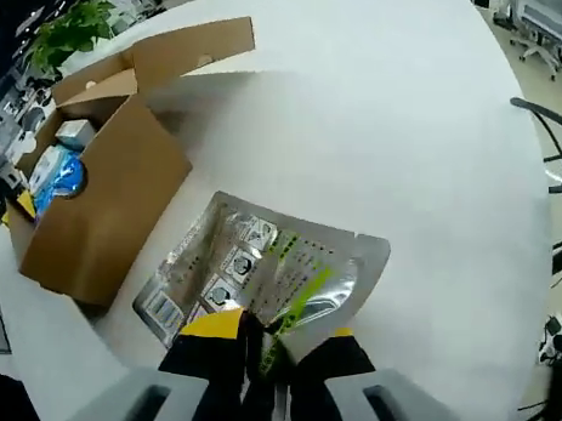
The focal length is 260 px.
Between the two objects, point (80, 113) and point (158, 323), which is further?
point (80, 113)

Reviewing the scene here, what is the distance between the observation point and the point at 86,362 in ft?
0.48

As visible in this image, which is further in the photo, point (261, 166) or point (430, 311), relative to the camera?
point (261, 166)

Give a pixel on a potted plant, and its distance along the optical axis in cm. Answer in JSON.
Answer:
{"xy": [74, 28], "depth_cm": 45.0}

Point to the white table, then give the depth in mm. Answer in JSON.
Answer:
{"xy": [396, 95], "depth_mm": 202}

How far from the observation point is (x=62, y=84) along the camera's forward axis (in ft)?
0.85

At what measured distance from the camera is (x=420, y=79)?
205mm

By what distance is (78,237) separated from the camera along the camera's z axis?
13.5 centimetres

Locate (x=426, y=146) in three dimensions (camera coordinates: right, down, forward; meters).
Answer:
(0.113, -0.047, 0.170)

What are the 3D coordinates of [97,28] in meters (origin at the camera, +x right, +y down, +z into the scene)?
(-0.599, -0.608, 0.521)

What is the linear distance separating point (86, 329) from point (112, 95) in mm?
212

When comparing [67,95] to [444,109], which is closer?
[444,109]

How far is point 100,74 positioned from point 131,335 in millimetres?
423

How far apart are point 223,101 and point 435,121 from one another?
217 millimetres

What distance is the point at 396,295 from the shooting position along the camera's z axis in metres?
0.13

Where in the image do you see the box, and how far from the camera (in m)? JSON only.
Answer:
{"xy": [98, 198], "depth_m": 0.144}

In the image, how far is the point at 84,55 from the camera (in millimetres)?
556

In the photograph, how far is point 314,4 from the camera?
37.1 cm

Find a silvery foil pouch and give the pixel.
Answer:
[262, 259]

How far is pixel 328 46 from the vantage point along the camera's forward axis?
0.27m

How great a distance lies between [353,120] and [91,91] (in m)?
0.32
